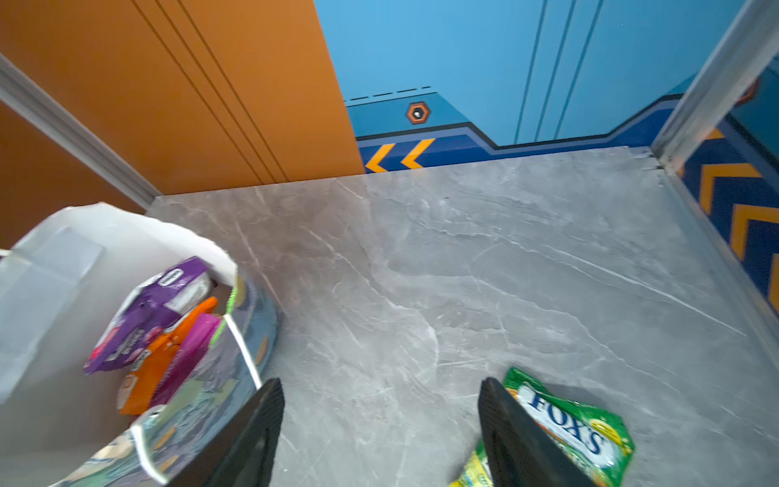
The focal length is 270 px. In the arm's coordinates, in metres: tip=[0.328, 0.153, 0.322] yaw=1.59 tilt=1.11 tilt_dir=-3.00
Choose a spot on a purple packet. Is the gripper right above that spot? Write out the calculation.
Purple packet: at (171, 293)
Spot straight below the gripper: (434, 431)
Offset right in the image ≈ -0.269 m
Offset up in the image ≈ 0.120 m
Image right, in the arm's axes = (cos(yaw), sin(yaw)) = (cos(1.59), sin(1.59)) = (-0.019, 1.000)
Image up, in the arm's axes = (-sin(yaw), cos(yaw)) = (-1.000, -0.019)
Move = offset right × image right + offset up × image up = -0.269 × (-0.019, 1.000) + 0.120 × (-1.000, -0.019) = (-0.115, -0.271) m
Target = tip + move = (0.328, 0.153) + (-0.115, -0.271) = (0.213, -0.118) m
Distance to move = √((-0.115)² + (-0.271)²) = 0.294 m
Lined up (within 0.02 m)? 0.294 ≥ 0.02, so no
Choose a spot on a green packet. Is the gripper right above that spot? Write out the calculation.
Green packet: at (588, 432)
Spot straight below the gripper: (434, 431)
Offset right in the image ≈ 0.166 m
Offset up in the image ≈ -0.002 m
Image right, in the arm's axes = (cos(yaw), sin(yaw)) = (cos(1.59), sin(1.59)) = (-0.019, 1.000)
Image up, in the arm's axes = (-sin(yaw), cos(yaw)) = (-1.000, -0.019)
Move = offset right × image right + offset up × image up = 0.166 × (-0.019, 1.000) + (-0.002) × (-1.000, -0.019) = (-0.001, 0.166) m
Target = tip + move = (0.328, 0.153) + (-0.001, 0.166) = (0.327, 0.319) m
Distance to move = √((-0.001)² + 0.166²) = 0.166 m
Lined up (within 0.02 m)? 0.166 ≥ 0.02, so no
